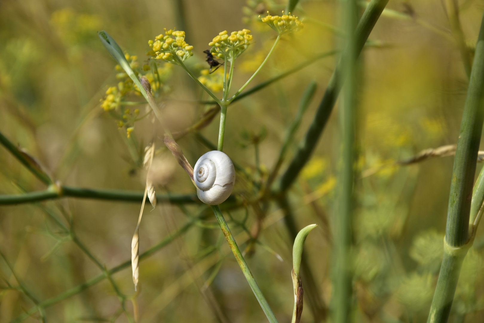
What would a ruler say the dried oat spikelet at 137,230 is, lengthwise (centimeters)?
4
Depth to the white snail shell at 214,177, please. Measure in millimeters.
129
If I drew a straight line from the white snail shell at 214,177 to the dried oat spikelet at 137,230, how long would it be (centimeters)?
3
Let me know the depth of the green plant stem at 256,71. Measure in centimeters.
12
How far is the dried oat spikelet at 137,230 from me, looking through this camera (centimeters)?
13
